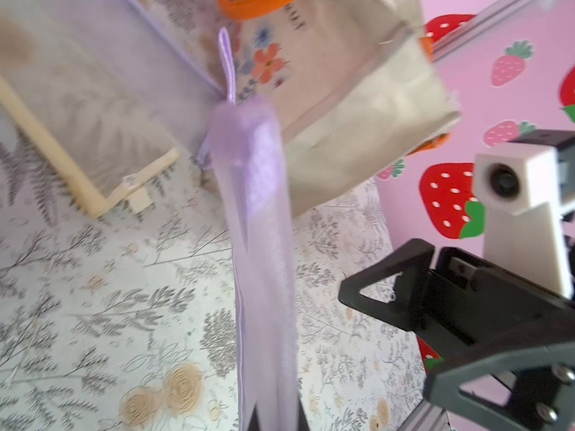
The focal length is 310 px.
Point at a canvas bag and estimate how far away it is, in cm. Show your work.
Position in the image: (327, 51)
Edge pixels: (237, 87), (387, 4)
Size in pixels = sqrt((387 - 237)^2 + (87 - 4)^2) = 171 px
True size: about 17.7 cm
Depth = focal length * true size / size in pixels = 310 * 17.7 / 171 = 32.1 cm
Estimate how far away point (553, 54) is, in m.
0.633
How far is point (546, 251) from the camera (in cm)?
16.4
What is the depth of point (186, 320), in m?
0.298
